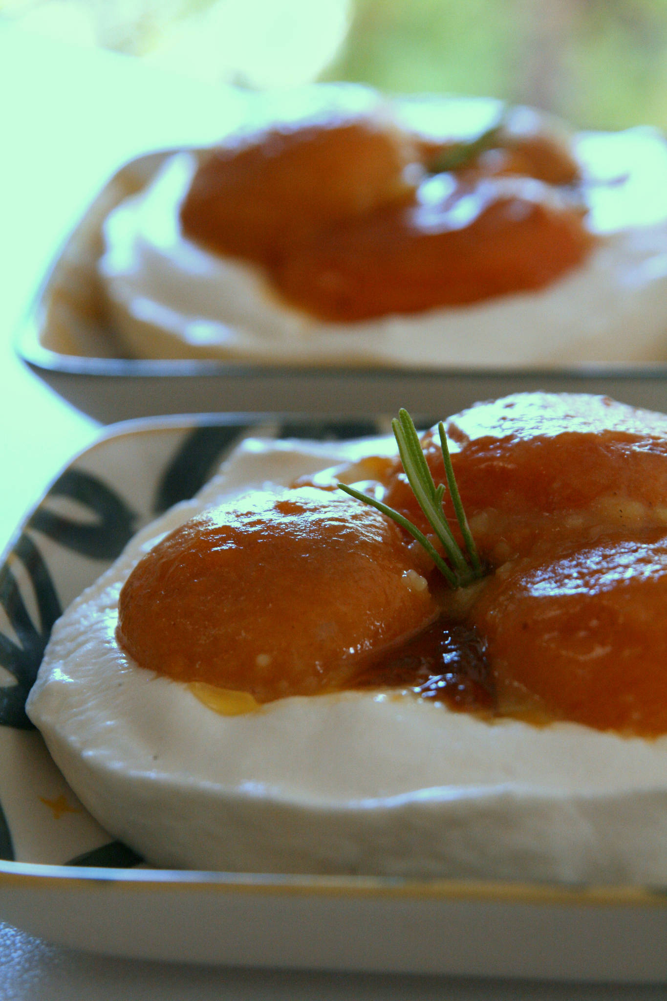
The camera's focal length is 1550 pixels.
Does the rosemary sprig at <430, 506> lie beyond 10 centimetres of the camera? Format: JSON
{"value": true}

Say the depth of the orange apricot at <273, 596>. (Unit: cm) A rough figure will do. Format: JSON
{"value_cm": 21}

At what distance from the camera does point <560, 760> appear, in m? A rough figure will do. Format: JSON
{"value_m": 0.20}

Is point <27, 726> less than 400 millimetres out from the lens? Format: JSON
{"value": true}

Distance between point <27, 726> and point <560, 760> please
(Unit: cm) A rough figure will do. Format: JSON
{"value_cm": 8}

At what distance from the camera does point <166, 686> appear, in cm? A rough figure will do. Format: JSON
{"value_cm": 21}

